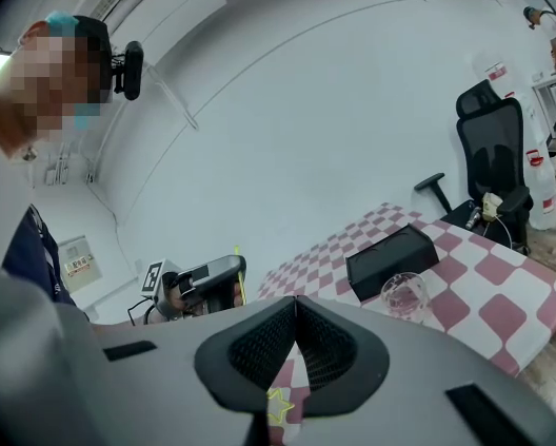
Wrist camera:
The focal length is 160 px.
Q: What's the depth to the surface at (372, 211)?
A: 91 centimeters
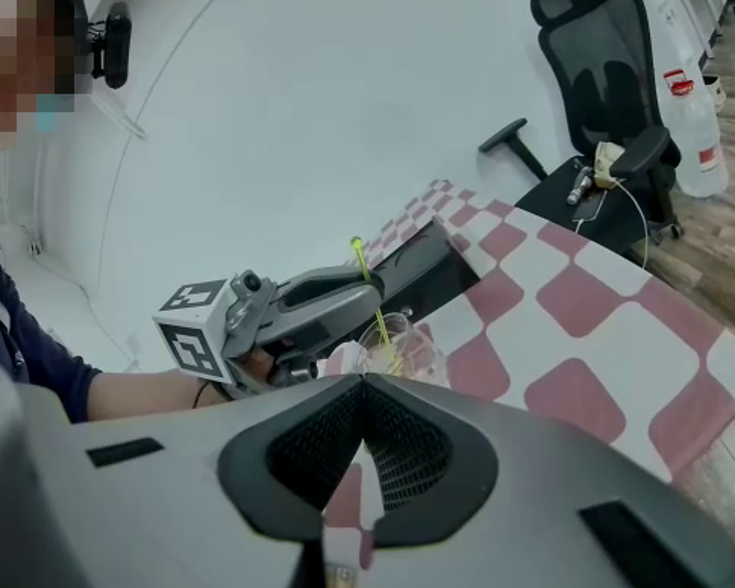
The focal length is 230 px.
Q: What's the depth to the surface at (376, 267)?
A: 49 centimeters
